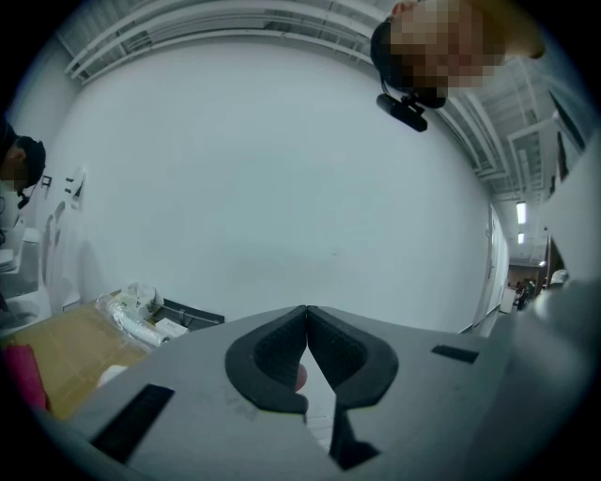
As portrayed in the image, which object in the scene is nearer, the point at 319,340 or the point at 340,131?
the point at 319,340

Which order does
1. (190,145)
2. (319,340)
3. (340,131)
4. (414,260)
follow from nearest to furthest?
(319,340), (190,145), (340,131), (414,260)

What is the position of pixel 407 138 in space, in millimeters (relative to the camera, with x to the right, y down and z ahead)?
(708, -680, 708)

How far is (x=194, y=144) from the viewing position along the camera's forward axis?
18.19 inches

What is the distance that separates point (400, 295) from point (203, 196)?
1.074 m

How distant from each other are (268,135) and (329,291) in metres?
0.729

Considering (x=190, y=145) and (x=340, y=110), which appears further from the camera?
(x=340, y=110)

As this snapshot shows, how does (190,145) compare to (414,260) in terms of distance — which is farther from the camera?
(414,260)

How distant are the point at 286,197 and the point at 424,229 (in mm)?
843

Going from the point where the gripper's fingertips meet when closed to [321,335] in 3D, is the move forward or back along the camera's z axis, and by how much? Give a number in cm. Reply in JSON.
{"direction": "back", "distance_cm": 2.3}

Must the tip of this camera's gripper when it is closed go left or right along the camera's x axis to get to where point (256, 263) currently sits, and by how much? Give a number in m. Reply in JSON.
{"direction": "left", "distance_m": 0.182}

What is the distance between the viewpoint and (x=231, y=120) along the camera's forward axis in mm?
493

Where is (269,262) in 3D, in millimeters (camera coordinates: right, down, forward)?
(-124, 91, 533)

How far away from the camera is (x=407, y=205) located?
2.232 feet

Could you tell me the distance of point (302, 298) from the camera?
1.832ft

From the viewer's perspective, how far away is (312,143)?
56.8 cm

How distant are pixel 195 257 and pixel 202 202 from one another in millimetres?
218

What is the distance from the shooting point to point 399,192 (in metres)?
0.669

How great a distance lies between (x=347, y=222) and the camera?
59.9 centimetres

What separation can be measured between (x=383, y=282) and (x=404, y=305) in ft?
0.852

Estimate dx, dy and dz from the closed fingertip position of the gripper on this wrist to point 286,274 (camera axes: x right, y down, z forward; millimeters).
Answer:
(-69, 88, 435)

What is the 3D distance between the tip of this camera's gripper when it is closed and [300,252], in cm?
44.7

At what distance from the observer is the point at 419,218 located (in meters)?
0.703

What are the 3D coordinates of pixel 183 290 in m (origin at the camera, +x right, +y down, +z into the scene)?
(-0.484, 0.212, 0.459)

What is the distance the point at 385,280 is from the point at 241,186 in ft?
2.594

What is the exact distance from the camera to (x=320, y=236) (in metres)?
0.573

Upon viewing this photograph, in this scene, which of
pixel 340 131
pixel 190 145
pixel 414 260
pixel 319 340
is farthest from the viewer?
pixel 414 260
